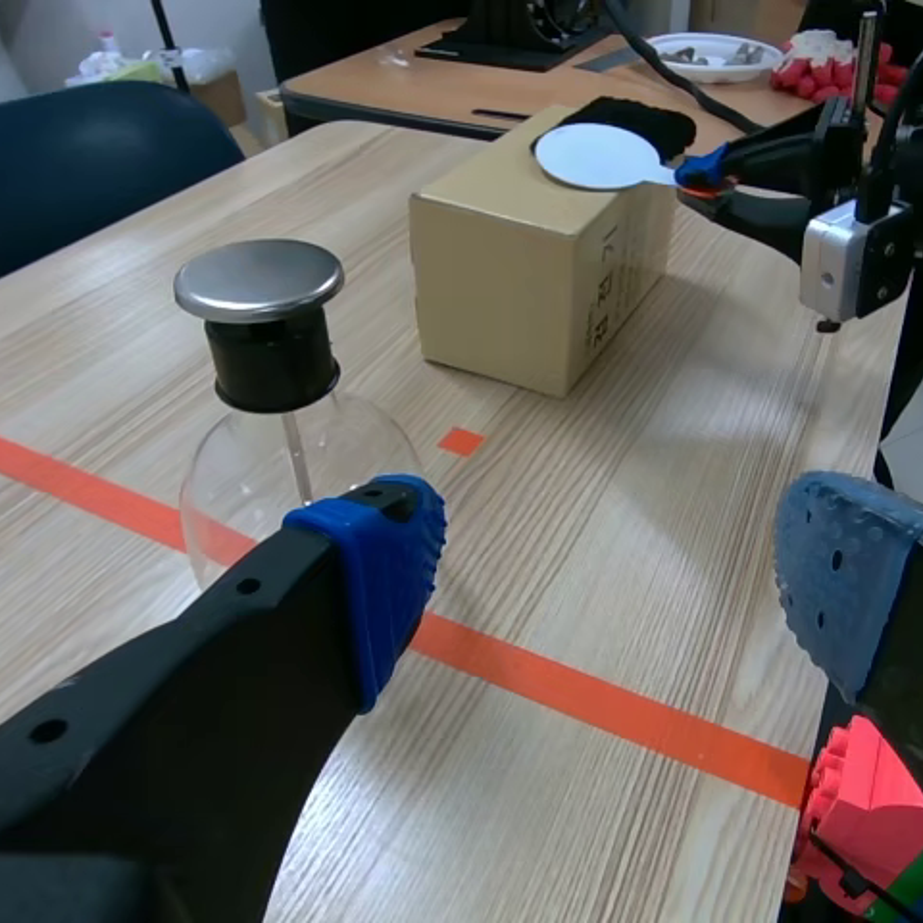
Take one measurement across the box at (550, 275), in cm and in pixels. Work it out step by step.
Actual size ≈ 14.0 cm
Opposite edges: (434, 183), (618, 328)
Size in pixels = √((618 - 434)² + (328 - 183)²) = 234 px
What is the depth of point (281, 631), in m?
0.09
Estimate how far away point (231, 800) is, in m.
0.09
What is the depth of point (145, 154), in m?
0.65
